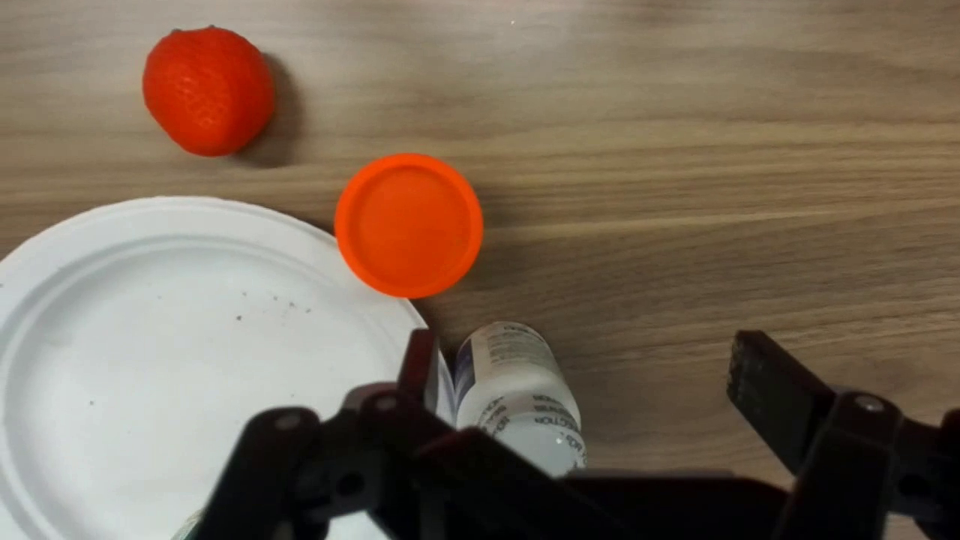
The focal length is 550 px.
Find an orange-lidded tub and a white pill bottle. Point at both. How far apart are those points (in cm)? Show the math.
Orange-lidded tub: at (408, 224), depth ≈ 19.2 cm
White pill bottle: at (518, 389), depth ≈ 19.0 cm
Gap across the image ≈ 6.9 cm
Depth gap = 19.2 − 19.0 = 0.2 cm
Distance = √(gap across the image² + depth gap²) = √(6.9² + 0.2²) = 6.9 cm
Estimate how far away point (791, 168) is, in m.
0.249
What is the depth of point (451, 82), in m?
0.233
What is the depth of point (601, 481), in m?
0.095
